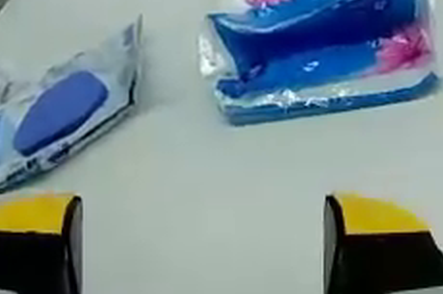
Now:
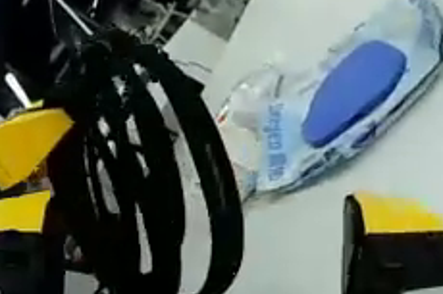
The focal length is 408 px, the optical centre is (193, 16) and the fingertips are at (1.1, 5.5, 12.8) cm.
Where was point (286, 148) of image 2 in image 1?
out of view
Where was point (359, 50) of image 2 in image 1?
[72, 77]
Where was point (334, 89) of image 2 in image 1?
[45, 107]
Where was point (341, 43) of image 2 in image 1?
[61, 66]
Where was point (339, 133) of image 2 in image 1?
[41, 147]
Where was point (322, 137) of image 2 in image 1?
[28, 147]
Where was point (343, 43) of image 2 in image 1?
[63, 66]
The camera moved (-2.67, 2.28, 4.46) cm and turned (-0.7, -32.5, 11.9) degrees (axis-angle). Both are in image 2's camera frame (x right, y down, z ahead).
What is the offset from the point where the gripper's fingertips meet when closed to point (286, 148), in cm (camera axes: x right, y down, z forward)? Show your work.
In image 1: out of view, so can't triangulate
Estimated depth ≈ 34.2 cm
Right of the camera ≈ 8.2 cm
Down from the camera ≈ 11.8 cm
From the fingertips = (right, down, depth) − fingertips = (8.2, 11.8, 34.2) − (1.1, 5.5, 12.8) = (7.1, 6.3, 21.4) cm
Between the fingers? no
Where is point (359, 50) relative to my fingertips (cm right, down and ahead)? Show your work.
In image 1: (72, 77)
Lens distortion: too large to triangulate
Estimated depth ≈ 32.4 cm
Right of the camera ≈ 14.0 cm
Down from the camera ≈ 2.9 cm
From the fingertips = (right, down, depth) − fingertips = (14.0, 2.9, 32.4) − (1.1, 5.5, 12.8) = (12.9, -2.6, 19.6) cm
Between the fingers? no
